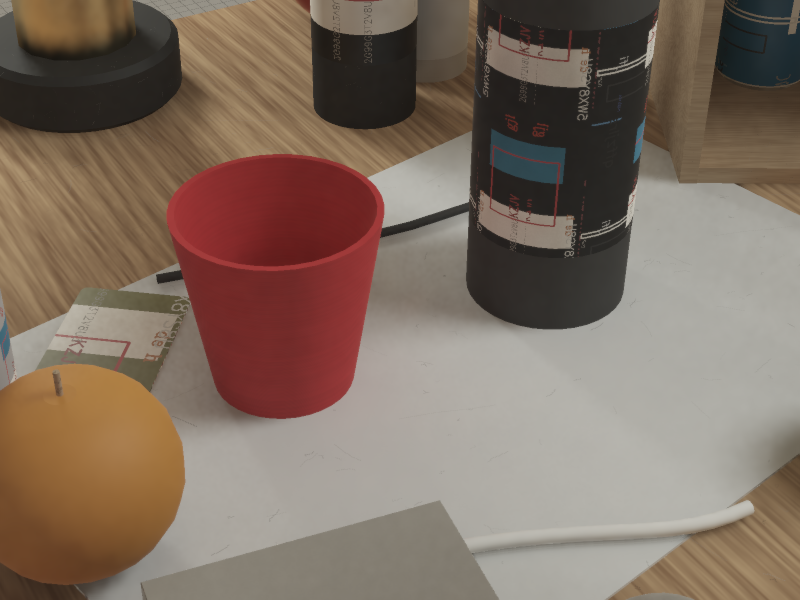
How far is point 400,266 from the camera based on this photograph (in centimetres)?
69.9

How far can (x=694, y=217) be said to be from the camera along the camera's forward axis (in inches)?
29.02

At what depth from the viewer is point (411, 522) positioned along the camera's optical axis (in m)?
0.495

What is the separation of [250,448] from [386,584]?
0.445 ft

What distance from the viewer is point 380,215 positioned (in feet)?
1.893

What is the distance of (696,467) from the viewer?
58.3 centimetres

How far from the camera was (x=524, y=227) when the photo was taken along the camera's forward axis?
0.629 m

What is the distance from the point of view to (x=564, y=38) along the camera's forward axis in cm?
57.2

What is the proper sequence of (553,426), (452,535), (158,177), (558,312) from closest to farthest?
(452,535) < (553,426) < (558,312) < (158,177)

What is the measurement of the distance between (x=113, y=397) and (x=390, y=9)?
0.344 m

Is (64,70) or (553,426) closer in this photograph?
(553,426)

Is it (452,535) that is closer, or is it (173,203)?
(452,535)

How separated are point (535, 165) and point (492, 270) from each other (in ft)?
0.211

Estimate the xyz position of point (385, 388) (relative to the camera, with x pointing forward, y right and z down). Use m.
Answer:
(0.623, -0.006, 0.039)

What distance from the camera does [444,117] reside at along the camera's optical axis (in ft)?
2.704

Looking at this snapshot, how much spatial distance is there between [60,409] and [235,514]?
0.095 metres

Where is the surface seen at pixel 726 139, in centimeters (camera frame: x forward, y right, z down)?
(78.4, 18.0, -8.8)
